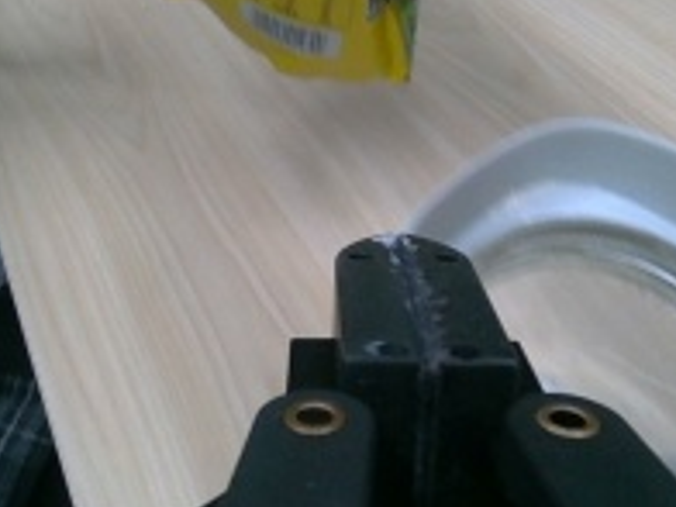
Q1. Any idea how far the spot at <532, 125> is from the spot at <105, 108>?
A) 0.069 metres
B) 0.117 metres
C) 0.198 metres
A1. C

Q2. Who's farther from the camera here, the spot at <532, 125> or the spot at <18, 274>?
A) the spot at <18, 274>
B) the spot at <532, 125>
A2. B

Q3. is the spot at <546, 312> closer than 0.38 metres to the camera
A) No
B) Yes
A3. B

Q4. Which is farther away in this picture, the spot at <287, 312> or the spot at <374, 94>?
A) the spot at <287, 312>
B) the spot at <374, 94>
A4. B

Q5. between the spot at <160, 263> and the spot at <105, 108> which is further from camera
A) the spot at <105, 108>
B) the spot at <160, 263>
A5. A

